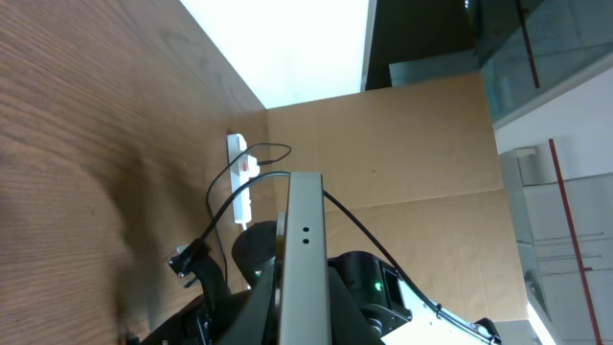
**Question:** quick check: the spot at (553, 119) or the spot at (26, 24) closer to cam? Answer in a sentence.
**Answer:** Between the spot at (553, 119) and the spot at (26, 24), the one more in the foreground is the spot at (26, 24).

**Question:** Check whether the distance from the camera to the spot at (473, 195) is below 2 m. Write 1 for yes and 0 for no.
**Answer:** 1

**Question:** Say which is more distant from the camera: the spot at (524, 159) or the spot at (345, 266). Answer in a sentence.
**Answer:** Out of the spot at (524, 159) and the spot at (345, 266), the one further from the camera is the spot at (524, 159).

**Question:** How far is the spot at (516, 106) from me, looking through this camera? Answer in a sentence.
**Answer:** The photo places the spot at (516, 106) at a depth of 2.53 m.

**Question:** Along the viewing direction, how far away is the spot at (504, 139)? Answer in a sentence.
**Answer:** The range from the camera to the spot at (504, 139) is 2.81 m.

**Question:** how far is it the spot at (26, 24) to the spot at (504, 139)
Answer in a sentence.
**Answer:** The distance from the spot at (26, 24) to the spot at (504, 139) is 3.25 m.

